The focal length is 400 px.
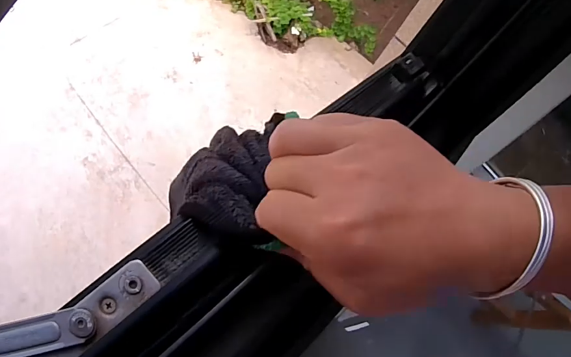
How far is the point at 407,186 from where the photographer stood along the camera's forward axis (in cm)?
16.1

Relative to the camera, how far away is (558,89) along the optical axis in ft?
2.82

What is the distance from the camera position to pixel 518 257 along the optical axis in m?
0.16

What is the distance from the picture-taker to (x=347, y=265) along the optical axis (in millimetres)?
156

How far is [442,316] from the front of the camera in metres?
1.81

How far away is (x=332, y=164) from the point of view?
0.17 meters

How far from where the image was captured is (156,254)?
21.0 cm

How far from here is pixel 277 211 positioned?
0.18m
